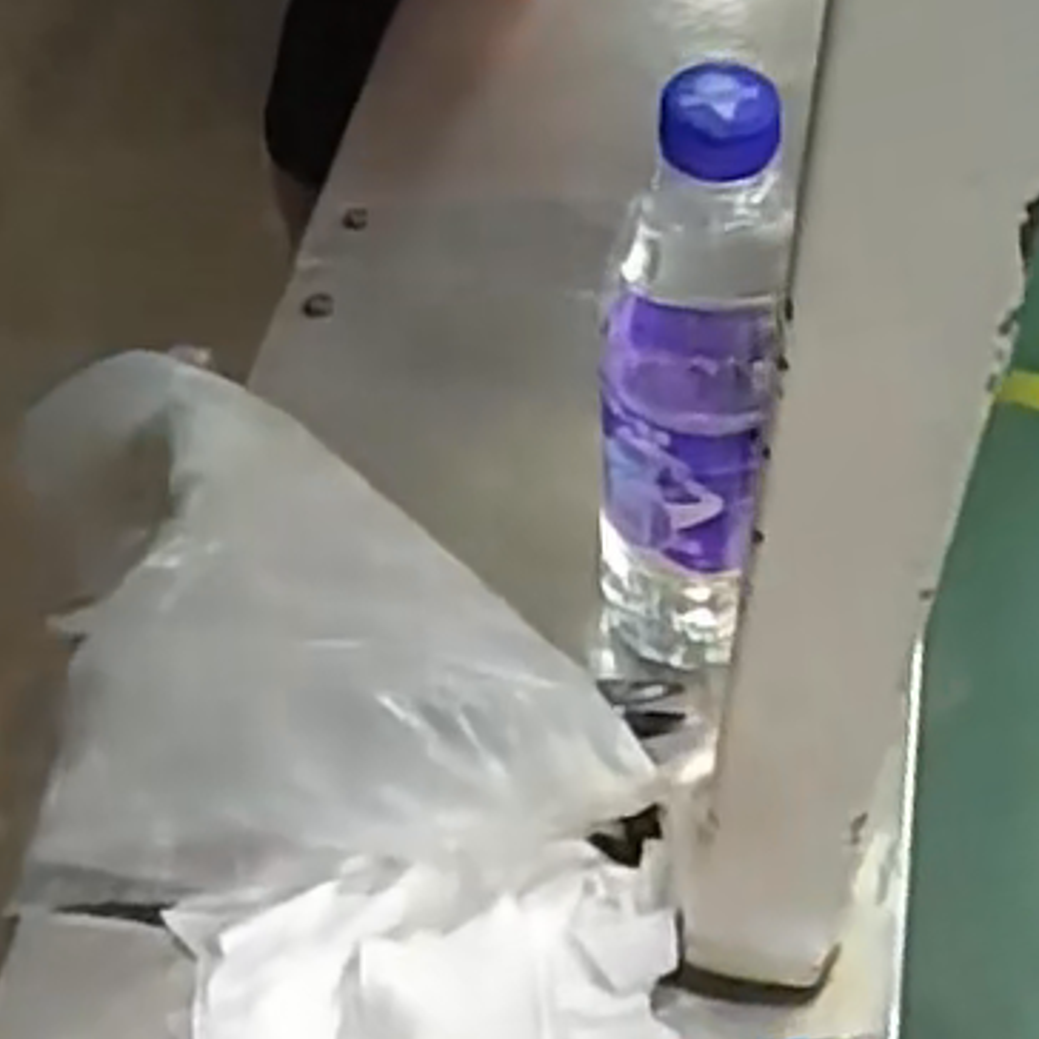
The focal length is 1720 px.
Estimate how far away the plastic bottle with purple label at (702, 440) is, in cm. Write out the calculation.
Opposite edges: (715, 57), (649, 741)
Real size ≈ 20.8 cm
Size in the image = √((715 - 649)² + (741 - 57)²) = 687 px
Depth = focal length × real size / size in the image = 1720 × 20.8 / 687 = 52.1 cm
